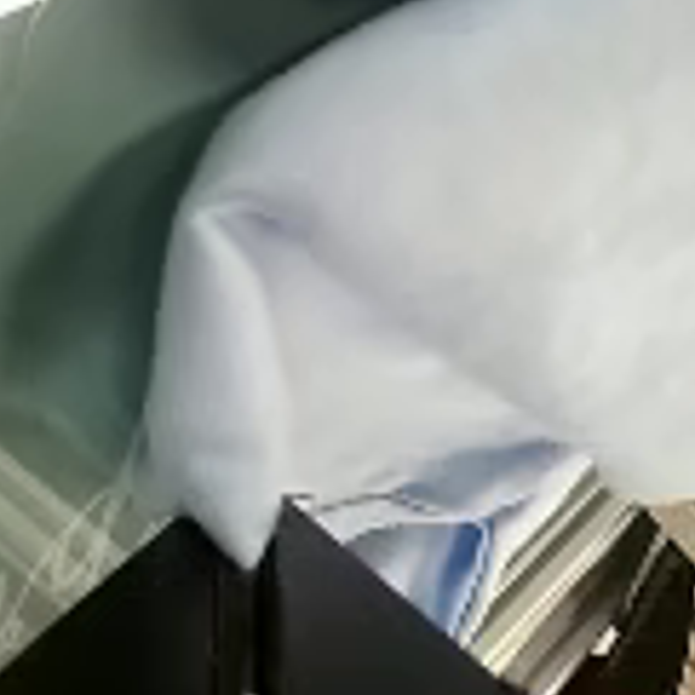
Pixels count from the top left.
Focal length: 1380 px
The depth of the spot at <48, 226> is 15 centimetres.
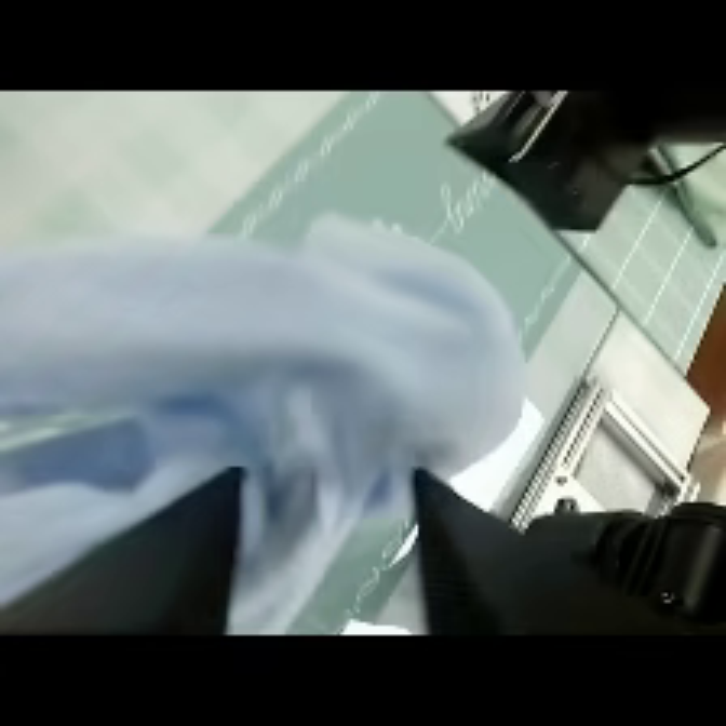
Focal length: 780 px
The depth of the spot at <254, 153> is 55 centimetres.
